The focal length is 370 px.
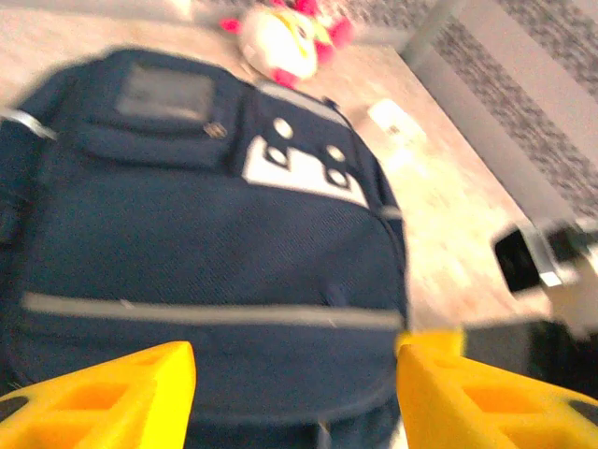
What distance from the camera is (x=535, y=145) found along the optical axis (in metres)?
0.68

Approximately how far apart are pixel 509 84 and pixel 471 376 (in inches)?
31.16

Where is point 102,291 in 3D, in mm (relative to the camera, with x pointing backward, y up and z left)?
(-218, -38, 114)

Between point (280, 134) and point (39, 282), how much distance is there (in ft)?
0.73

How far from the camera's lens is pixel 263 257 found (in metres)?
0.24

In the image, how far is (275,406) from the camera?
0.649 feet

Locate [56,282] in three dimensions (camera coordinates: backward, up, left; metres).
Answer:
(-0.216, -0.032, 0.140)

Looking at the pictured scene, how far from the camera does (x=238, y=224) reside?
0.25 meters

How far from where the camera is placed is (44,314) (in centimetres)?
20.4

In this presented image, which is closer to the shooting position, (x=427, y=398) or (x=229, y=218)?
(x=427, y=398)

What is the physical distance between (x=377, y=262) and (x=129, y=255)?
0.16 meters

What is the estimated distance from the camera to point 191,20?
0.55m

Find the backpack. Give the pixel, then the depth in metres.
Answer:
[206,234], 0.246 metres

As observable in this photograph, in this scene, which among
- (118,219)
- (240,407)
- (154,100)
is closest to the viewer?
(240,407)

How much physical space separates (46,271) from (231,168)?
14.2cm

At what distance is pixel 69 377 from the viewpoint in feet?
0.23

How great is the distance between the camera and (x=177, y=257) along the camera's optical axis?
0.23 m

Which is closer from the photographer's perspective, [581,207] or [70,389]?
[70,389]
